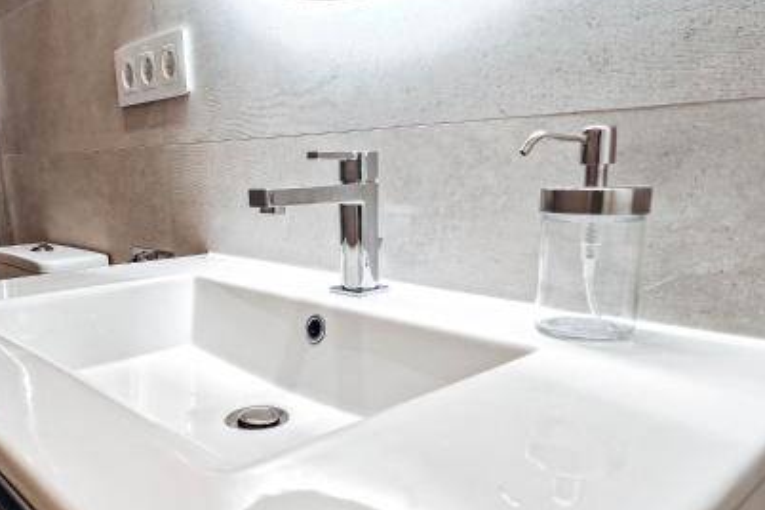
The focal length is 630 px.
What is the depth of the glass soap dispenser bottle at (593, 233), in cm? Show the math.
Edges: (585, 128), (605, 341)
Physical size ≈ 19.4 cm
Size in the image = √((605 - 585)² + (341 - 128)²) = 214 px
Depth = focal length × physical size / size in the image = 630 × 19.4 / 214 = 57.1 cm
